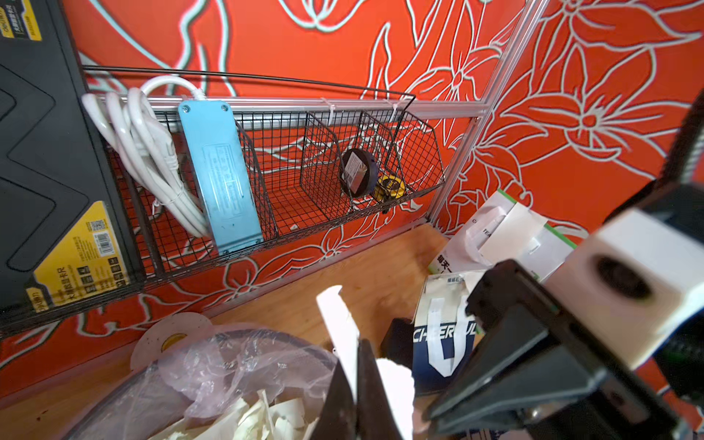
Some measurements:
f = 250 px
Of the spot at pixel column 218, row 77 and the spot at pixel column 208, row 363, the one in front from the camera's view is the spot at pixel column 208, row 363.
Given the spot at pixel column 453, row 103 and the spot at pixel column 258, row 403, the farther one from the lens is the spot at pixel column 453, row 103.
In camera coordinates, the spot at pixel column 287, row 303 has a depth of 0.557 m.
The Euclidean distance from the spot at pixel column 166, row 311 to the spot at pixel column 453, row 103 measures 0.757 m.
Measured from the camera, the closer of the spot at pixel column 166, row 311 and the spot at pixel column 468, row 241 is the spot at pixel column 166, row 311.
